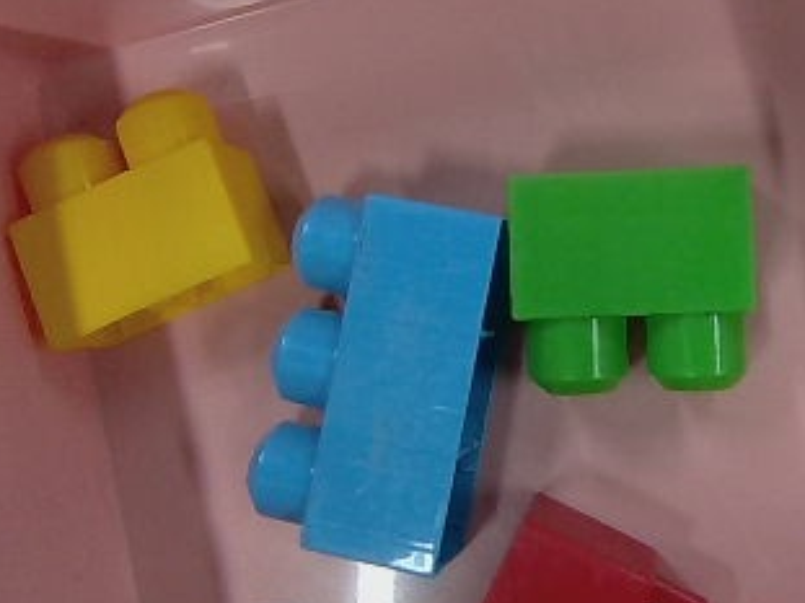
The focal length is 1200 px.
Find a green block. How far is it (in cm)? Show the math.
Location: (612, 249)
Edges: (513, 286), (754, 276)
Size in the image = √((754 − 513)² + (286 − 276)²) = 241 px
Real size ≈ 6.2 cm
Distance = focal length × real size ÷ size in the image = 1200 × 6.2 ÷ 241 = 30.9 cm
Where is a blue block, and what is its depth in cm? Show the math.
Location: (376, 482)
Edges: (347, 557), (416, 204)
Size in the image = √((416 − 347)² + (557 − 204)²) = 360 px
Real size ≈ 9.4 cm
Distance = focal length × real size ÷ size in the image = 1200 × 9.4 ÷ 360 = 31.3 cm
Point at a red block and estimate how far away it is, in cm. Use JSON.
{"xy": [575, 599], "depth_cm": 31.1}
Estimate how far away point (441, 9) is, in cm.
35.6
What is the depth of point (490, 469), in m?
0.348
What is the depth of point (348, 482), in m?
0.316
